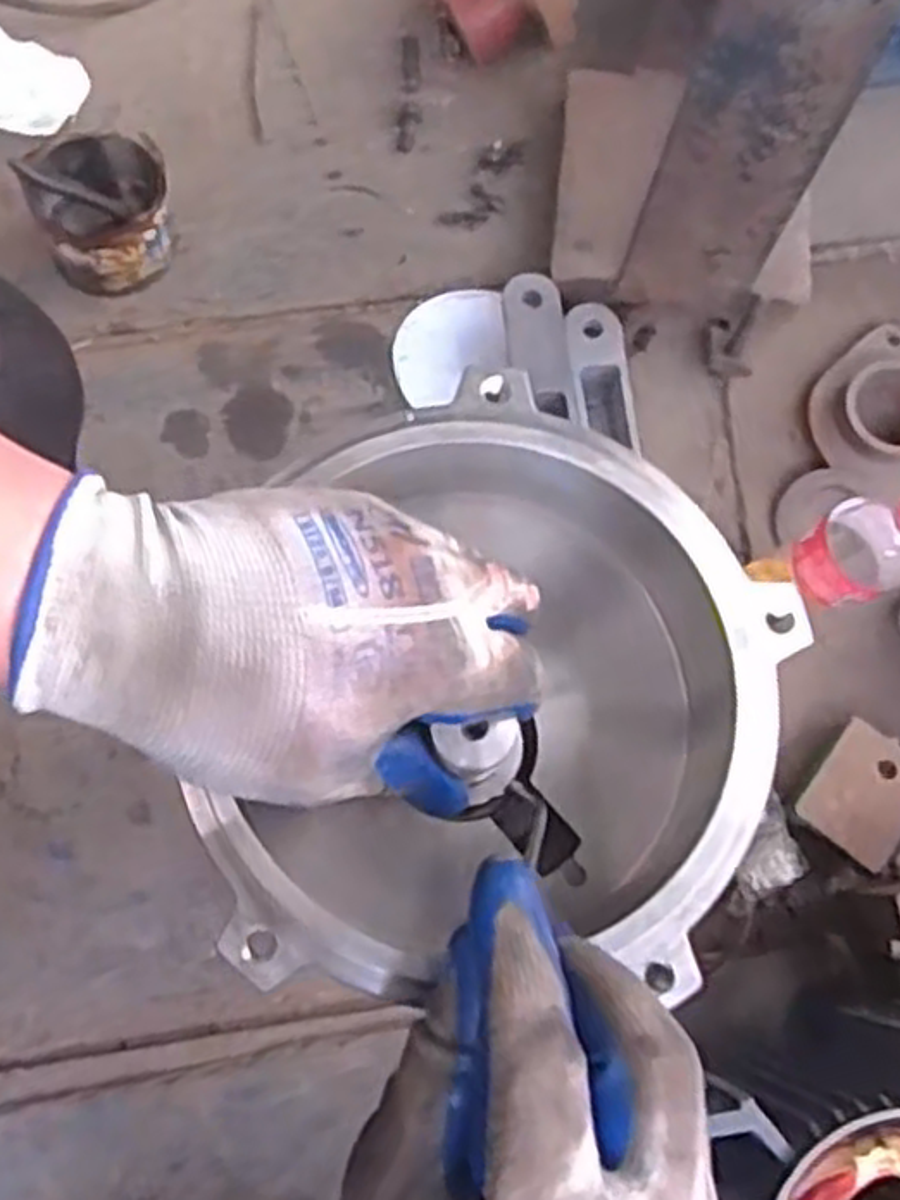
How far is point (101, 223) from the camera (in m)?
0.830
